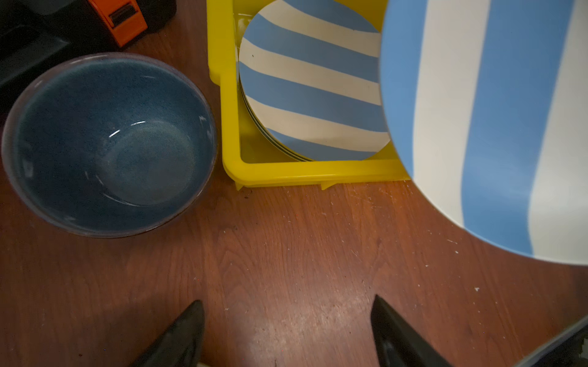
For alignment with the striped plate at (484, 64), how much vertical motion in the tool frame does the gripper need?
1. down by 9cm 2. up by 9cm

2. up by 9cm

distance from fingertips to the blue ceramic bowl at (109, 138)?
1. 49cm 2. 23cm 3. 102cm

2. 23cm

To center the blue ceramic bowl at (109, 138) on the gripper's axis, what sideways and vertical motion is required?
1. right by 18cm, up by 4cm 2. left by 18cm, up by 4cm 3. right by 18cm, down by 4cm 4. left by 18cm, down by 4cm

2. left by 18cm, up by 4cm

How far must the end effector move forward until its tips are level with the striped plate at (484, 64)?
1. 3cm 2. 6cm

2. 6cm

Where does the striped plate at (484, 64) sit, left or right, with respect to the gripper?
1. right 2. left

1. right

